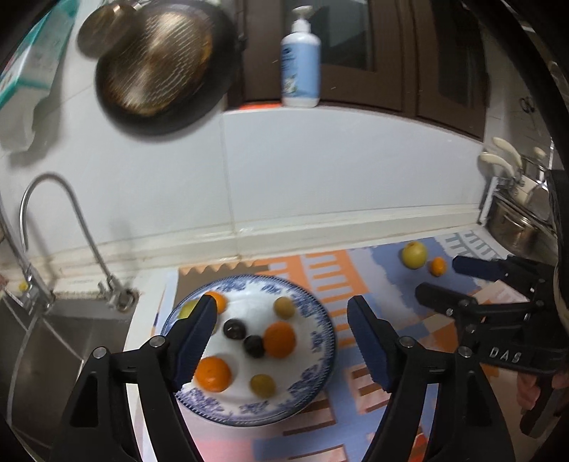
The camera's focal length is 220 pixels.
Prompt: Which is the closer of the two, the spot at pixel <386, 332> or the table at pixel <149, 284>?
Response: The spot at pixel <386, 332> sits closer.

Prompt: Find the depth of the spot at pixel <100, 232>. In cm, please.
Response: About 31.7 centimeters from the camera.

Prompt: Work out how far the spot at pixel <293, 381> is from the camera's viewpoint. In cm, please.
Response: 19.8 centimeters.

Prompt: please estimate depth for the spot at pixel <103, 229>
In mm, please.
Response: About 317 millimeters from the camera.

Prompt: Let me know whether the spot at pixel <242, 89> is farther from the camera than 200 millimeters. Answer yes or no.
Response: Yes.

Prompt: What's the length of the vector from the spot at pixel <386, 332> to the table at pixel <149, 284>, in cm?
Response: Roughly 37.7 centimeters.

